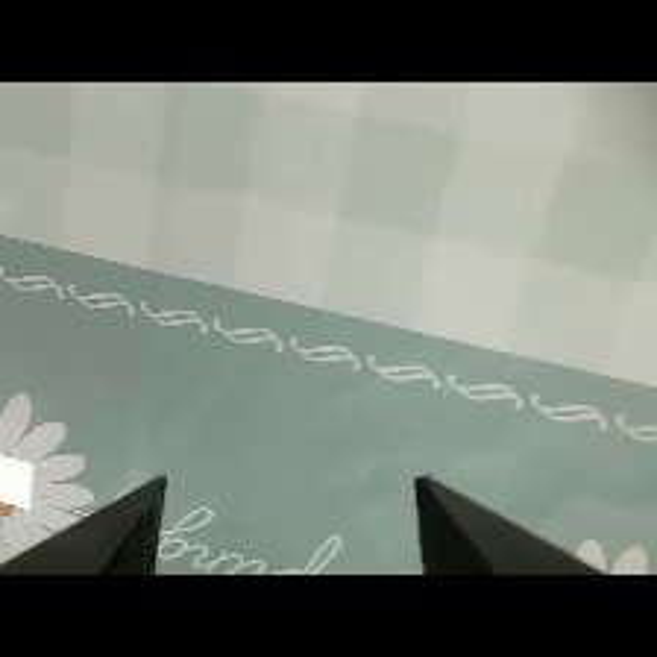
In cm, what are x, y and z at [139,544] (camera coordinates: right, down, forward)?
(-3.6, 4.5, 16.8)

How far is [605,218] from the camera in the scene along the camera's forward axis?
0.860 feet

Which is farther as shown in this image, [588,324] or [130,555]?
[588,324]

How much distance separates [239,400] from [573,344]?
149mm

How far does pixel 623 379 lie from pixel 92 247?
0.781 feet

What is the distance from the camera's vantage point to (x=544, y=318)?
27.9 centimetres

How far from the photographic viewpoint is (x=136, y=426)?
332 millimetres

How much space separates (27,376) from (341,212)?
174 millimetres

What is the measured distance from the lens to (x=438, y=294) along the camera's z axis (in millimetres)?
284

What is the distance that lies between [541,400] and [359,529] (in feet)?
0.349

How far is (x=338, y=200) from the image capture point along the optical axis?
11.00 inches

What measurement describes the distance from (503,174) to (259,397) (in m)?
0.143

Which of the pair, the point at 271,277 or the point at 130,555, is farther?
the point at 271,277

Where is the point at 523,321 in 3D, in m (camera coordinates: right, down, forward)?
(0.100, -0.018, 0.281)

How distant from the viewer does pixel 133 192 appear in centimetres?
29.4

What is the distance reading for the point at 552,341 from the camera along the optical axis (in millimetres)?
282

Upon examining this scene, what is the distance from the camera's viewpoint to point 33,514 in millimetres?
364

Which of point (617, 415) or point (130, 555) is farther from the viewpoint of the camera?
point (617, 415)

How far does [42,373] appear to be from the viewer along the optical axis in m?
0.331

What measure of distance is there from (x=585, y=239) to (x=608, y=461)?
0.325 ft

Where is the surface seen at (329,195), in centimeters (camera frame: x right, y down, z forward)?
(1.9, -7.1, 27.9)
